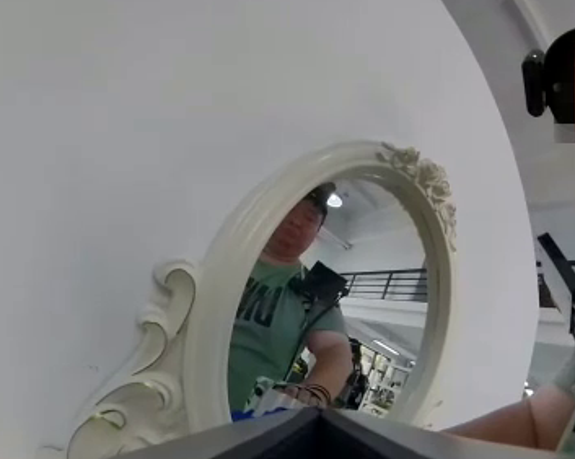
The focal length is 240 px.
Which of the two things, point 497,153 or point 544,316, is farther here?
point 544,316

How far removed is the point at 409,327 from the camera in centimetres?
47.3

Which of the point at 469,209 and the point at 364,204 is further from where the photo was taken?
the point at 469,209

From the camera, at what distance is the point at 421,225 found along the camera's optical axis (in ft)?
1.692

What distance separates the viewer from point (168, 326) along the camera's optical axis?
235mm

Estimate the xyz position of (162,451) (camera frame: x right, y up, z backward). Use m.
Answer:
(-0.044, -0.069, -0.056)

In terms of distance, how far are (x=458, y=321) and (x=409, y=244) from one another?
259 mm

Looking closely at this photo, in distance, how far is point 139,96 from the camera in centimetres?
29.2

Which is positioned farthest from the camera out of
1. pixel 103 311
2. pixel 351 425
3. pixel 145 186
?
pixel 145 186

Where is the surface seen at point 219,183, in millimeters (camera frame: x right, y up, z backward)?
(-85, 59, -311)

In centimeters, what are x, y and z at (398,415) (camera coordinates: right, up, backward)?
(23.2, -38.8, -38.7)

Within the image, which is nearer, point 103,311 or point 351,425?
point 351,425

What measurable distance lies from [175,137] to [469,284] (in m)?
0.750

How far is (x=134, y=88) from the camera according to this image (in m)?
0.291

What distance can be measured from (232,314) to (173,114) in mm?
261

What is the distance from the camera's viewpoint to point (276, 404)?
0.291 m

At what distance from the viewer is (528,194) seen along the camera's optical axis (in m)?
3.485

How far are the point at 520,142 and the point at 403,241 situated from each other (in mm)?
5063

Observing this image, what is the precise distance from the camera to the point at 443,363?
0.428 meters

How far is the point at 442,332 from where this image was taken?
18.01 inches

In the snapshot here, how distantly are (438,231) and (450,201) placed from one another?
0.246 feet

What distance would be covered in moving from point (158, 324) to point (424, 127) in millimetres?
691

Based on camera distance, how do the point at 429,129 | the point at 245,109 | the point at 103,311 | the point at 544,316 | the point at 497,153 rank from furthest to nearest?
the point at 544,316 → the point at 497,153 → the point at 429,129 → the point at 245,109 → the point at 103,311
